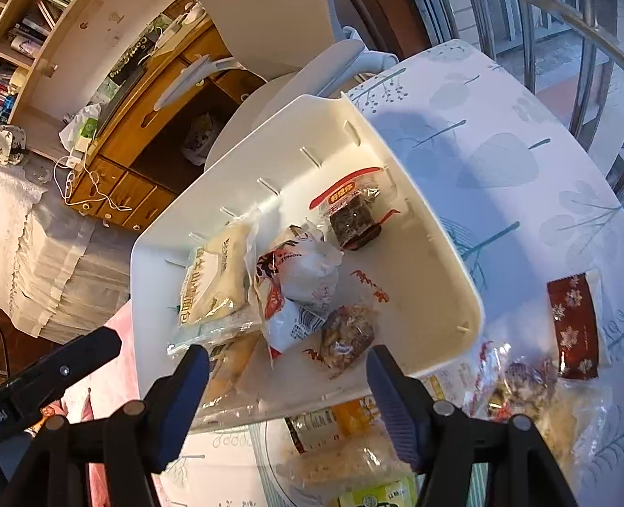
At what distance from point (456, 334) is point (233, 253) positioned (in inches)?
8.38

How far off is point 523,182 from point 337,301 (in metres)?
0.20

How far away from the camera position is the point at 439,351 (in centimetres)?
19.4

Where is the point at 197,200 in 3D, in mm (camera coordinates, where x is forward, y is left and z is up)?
(308, 127, 61)

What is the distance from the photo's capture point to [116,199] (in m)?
1.05

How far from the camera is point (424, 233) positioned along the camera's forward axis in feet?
0.75

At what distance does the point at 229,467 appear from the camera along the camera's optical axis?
0.847 feet

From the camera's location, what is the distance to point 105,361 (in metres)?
0.12

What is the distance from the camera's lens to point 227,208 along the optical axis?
1.096ft

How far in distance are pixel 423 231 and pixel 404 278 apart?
0.04 metres

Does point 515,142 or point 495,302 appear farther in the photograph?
point 515,142

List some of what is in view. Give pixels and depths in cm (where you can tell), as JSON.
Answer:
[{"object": "green pack", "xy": [375, 505], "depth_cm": 16.6}, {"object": "white bin", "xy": [444, 249]}, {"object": "dark red pack", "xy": [573, 326]}, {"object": "red-and-white snack bag", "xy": [300, 288], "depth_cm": 21.8}, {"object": "red band", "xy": [349, 176]}, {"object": "bread pack", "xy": [215, 278], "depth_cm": 28.0}]

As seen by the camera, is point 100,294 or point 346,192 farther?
point 100,294

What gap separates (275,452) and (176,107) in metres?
1.01

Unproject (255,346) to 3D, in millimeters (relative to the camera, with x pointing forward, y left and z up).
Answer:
(232, 46, -77)

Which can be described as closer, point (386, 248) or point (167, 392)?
point (167, 392)

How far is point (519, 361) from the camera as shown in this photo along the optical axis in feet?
0.55

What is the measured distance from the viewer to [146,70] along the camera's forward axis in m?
0.78
